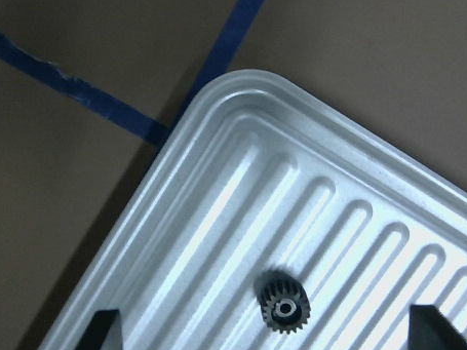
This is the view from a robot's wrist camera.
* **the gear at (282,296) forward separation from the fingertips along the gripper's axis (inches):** 1.7
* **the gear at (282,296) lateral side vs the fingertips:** right
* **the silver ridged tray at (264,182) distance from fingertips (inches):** 2.5
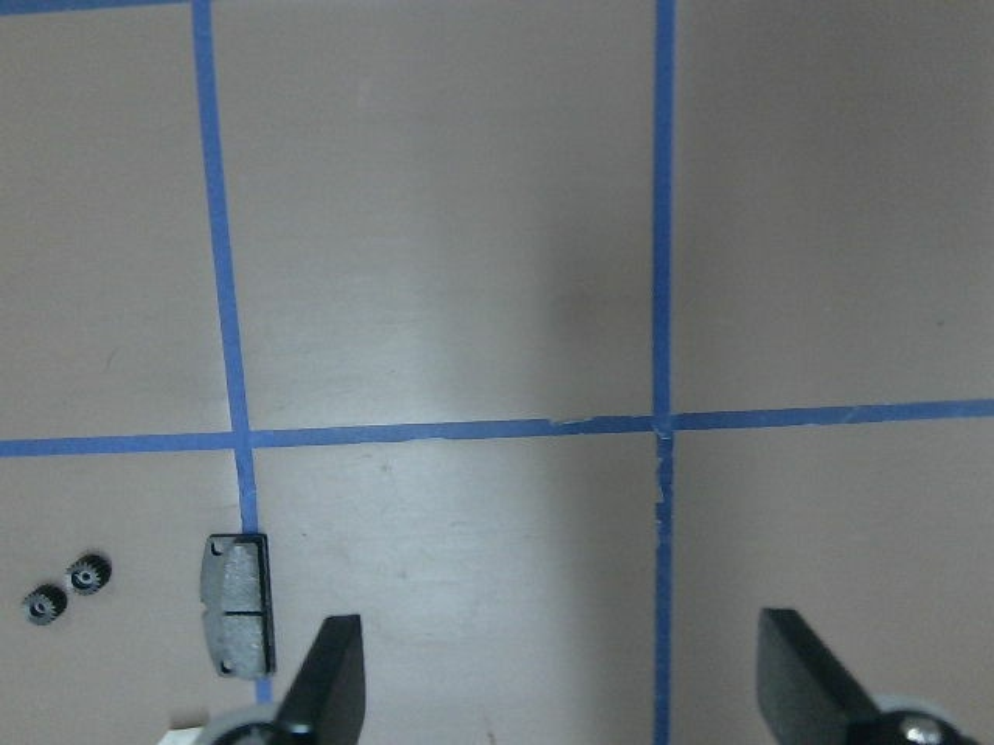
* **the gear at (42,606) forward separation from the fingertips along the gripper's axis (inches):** 10.0
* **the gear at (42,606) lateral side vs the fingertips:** left
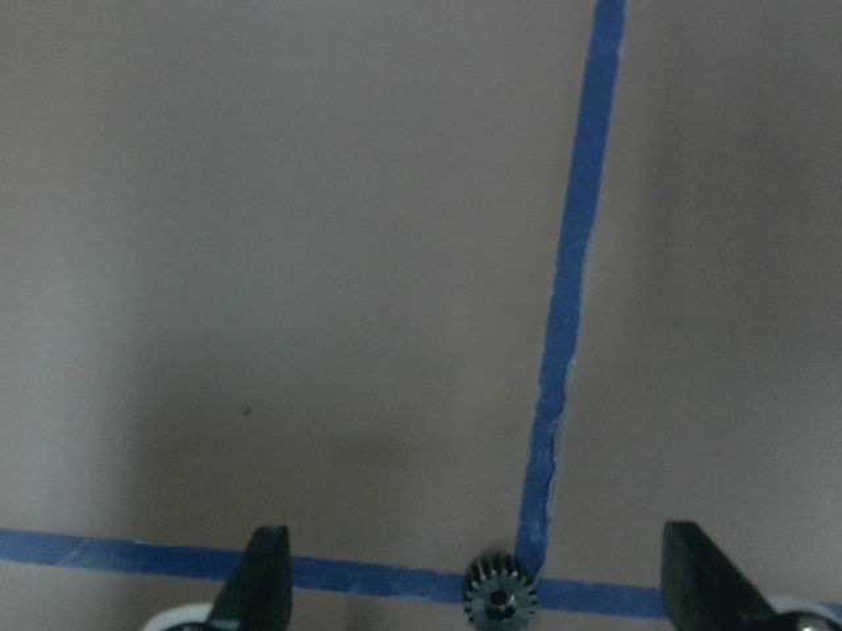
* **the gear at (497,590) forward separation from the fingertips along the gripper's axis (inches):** 0.9
